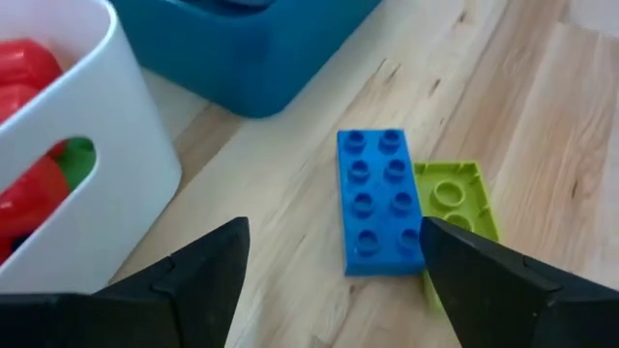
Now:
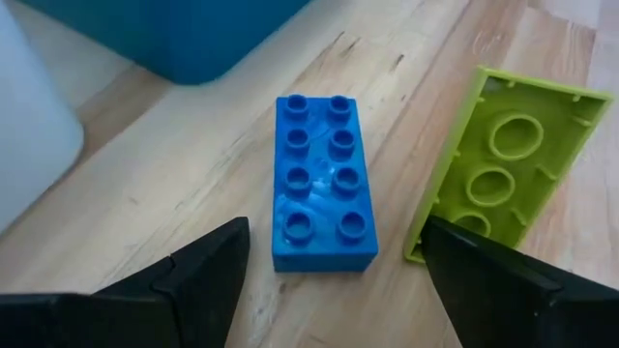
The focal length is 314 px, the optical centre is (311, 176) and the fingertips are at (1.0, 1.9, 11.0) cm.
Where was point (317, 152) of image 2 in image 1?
[376, 179]
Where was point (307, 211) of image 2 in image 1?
[373, 229]
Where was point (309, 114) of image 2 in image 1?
[367, 146]
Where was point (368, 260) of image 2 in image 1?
[424, 266]
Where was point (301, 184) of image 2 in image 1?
[366, 206]
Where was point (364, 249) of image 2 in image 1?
[419, 258]
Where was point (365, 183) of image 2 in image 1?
[416, 204]
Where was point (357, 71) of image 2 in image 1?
[400, 97]
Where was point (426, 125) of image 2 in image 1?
[464, 143]
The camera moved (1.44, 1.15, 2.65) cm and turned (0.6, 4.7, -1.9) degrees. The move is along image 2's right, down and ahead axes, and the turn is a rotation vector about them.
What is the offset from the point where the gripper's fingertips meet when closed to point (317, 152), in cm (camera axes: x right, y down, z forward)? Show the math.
Same point in image 1: (376, 179)
Lens distortion: small
Corrected for the turn = (376, 179) rotated by (-0.6, -4.7, 1.9) degrees = (349, 184)
Parallax in x = 349 - 317 = 32 px
Pixels from centre = 349 - 311 = 38 px
Depth = (focal length · move right - pixels from centre · move ahead) / parallax = (314 · 1.44 - 38 · 2.65) / 32 = (452.16 - 100.7) / 32 = 351.46 / 32 = 11.0 cm
Right of the camera = (x - centre x) · depth / focal length = (317 - 311) · 11.0 / 314 = 0.2 cm
Down from the camera = (y - centre y) · depth / focal length = (152 - 176) · 11.0 / 314 = -0.8 cm
Offset = (right, down, depth) - fingertips = (0.2, -0.8, 11.0) - (1.0, 1.9, 11.0) = (-0.8, -2.7, 0.0) cm
If I closed now, would that point be between the fingertips? no
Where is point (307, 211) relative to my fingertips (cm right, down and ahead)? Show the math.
Same point in image 1: (373, 229)
Lens distortion: small
Corrected for the turn = (373, 229) rotated by (-0.6, -4.7, 1.9) degrees = (345, 233)
Parallax in x = 345 - 307 = 38 px
Pixels from centre = 345 - 311 = 34 px
Depth = (focal length · move right - pixels from centre · move ahead) / parallax = (314 · 1.44 - 34 · 2.65) / 38 = (452.16 - 90.1) / 38 = 362.06 / 38 = 9.5 cm
Right of the camera = (x - centre x) · depth / focal length = (307 - 311) · 9.5 / 314 = -0.1 cm
Down from the camera = (y - centre y) · depth / focal length = (211 - 176) · 9.5 / 314 = 1.1 cm
Offset = (right, down, depth) - fingertips = (-0.1, 1.1, 9.5) - (1.0, 1.9, 11.0) = (-1.1, -0.8, -1.5) cm
If I closed now, would that point be between the fingertips? maybe
